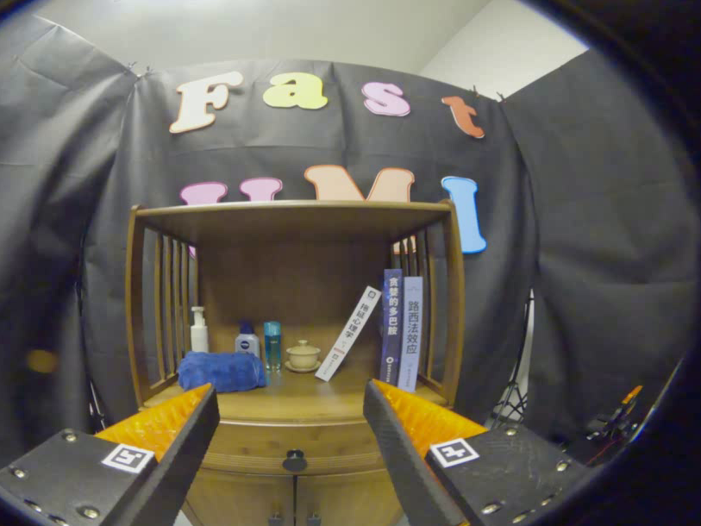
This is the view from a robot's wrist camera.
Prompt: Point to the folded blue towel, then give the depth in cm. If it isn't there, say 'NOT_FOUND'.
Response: <222, 372>, 45.1 centimeters

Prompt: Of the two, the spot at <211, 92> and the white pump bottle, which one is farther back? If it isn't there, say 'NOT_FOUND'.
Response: The spot at <211, 92>.

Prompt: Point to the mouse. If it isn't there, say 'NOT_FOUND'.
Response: NOT_FOUND

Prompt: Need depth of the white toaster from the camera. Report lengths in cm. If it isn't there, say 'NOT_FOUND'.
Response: NOT_FOUND

